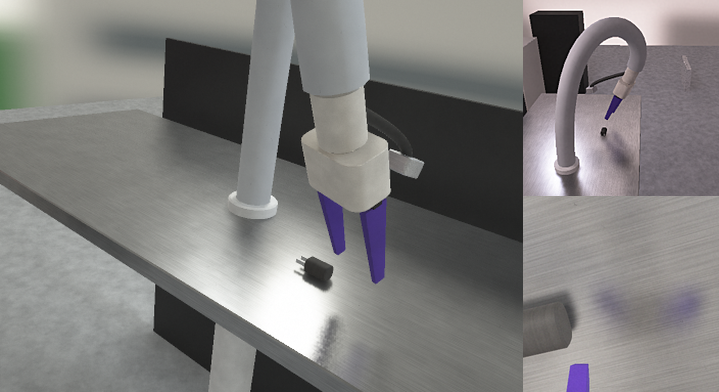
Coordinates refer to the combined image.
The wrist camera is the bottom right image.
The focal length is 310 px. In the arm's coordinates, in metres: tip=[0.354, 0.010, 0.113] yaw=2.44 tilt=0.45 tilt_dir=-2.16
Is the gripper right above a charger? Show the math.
Charger: pixel (527, 332)
Spot straight below the gripper: (655, 323)
Error right in the image: about -0.065 m
Error up in the image: about 0.003 m
Image right, in the arm's axes = (cos(yaw), sin(yaw)) = (cos(2.44), sin(2.44)) = (-0.764, 0.645)
Image up, in the arm's axes = (-sin(yaw), cos(yaw)) = (-0.645, -0.764)
Move = error right * image right + error up * image up = -0.065 * (-0.764, 0.645) + 0.003 * (-0.645, -0.764) = (0.048, -0.044) m
Target = tip + move = (0.354, 0.010) + (0.048, -0.044) = (0.402, -0.034) m
Length of the move = sqrt(0.048^2 + (-0.044)^2) = 0.065 m
Lined up (within 0.02 m)? 0.065 >= 0.02, so no
